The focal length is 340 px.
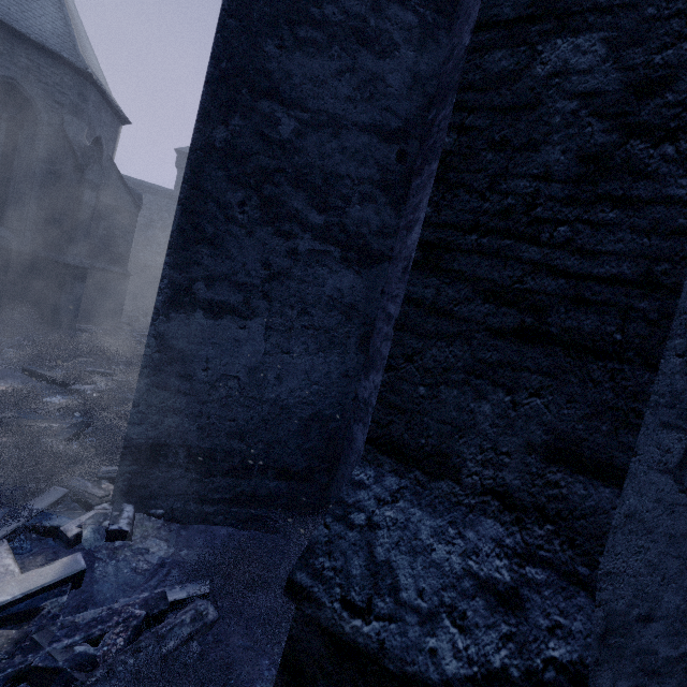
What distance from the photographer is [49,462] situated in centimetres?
411

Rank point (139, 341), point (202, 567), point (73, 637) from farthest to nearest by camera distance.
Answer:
point (139, 341), point (202, 567), point (73, 637)

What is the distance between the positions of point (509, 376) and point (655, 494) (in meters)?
2.45

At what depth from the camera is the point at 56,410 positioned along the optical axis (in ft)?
18.0

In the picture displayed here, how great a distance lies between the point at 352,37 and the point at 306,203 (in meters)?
1.89

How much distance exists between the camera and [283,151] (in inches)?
149

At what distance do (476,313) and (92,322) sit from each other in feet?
49.6

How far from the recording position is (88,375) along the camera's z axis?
768 centimetres

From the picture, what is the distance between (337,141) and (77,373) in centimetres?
690

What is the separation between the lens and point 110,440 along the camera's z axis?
4.81m

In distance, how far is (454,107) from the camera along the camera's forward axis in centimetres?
101

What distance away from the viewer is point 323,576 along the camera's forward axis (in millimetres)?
816

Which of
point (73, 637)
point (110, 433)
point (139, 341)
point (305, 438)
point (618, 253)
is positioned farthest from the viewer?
point (139, 341)

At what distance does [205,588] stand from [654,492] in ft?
11.8

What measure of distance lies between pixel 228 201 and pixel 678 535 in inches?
190

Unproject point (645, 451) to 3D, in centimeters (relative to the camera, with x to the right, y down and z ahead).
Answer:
(201, 72, 229)

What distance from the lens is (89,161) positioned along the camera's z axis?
30.7 feet

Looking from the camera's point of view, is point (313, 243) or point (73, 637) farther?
point (313, 243)

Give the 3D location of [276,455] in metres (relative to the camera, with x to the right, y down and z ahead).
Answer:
(-0.81, 1.35, 4.13)

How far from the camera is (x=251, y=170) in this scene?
3.73 metres

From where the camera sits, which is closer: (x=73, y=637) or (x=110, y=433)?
(x=73, y=637)

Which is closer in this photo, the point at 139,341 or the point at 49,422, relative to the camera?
the point at 49,422

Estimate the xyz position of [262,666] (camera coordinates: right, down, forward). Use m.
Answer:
(-0.63, 2.51, 2.67)
